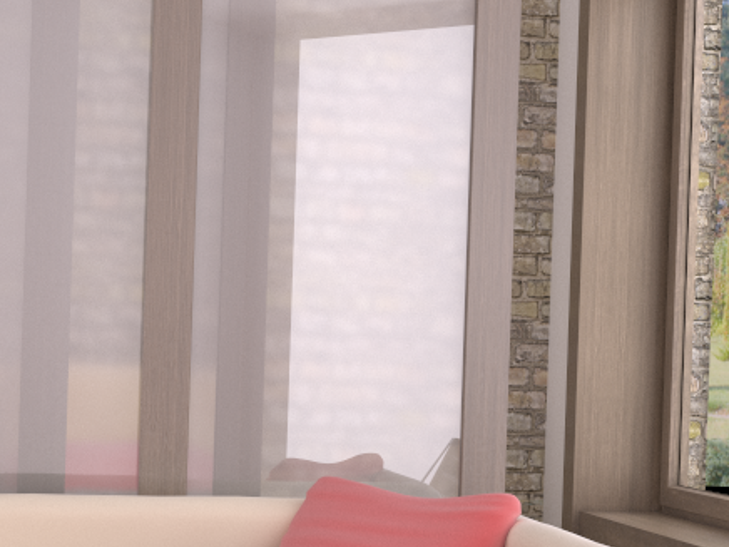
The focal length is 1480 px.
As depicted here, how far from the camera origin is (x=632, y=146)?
5.92m

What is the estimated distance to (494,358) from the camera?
3253mm

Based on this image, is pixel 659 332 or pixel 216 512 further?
pixel 659 332

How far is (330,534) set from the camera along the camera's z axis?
2747 mm

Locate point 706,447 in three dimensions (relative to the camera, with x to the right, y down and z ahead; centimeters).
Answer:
(127, 65, 548)

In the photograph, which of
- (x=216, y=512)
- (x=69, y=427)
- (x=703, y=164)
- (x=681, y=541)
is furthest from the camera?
(x=703, y=164)

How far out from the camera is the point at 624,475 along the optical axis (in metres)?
5.84

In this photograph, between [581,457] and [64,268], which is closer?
[64,268]

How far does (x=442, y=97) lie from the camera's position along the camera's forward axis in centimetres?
327

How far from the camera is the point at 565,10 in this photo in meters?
6.27

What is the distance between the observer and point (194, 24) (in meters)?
3.16

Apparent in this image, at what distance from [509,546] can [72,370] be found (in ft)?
3.46

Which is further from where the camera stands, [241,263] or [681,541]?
[681,541]

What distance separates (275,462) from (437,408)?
0.38 metres

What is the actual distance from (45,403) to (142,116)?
0.64 m

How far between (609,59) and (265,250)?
3087mm

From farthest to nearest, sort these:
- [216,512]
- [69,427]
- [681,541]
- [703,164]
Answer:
[703,164], [681,541], [69,427], [216,512]

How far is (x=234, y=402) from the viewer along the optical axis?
3.14 m

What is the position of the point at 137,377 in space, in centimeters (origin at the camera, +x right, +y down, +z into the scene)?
(-48, 22, 315)

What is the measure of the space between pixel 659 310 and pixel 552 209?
0.68 m

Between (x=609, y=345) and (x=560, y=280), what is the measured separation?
42cm

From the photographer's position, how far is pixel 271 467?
3.15 metres

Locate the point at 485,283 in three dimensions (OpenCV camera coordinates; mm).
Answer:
(266, 23, 3259)
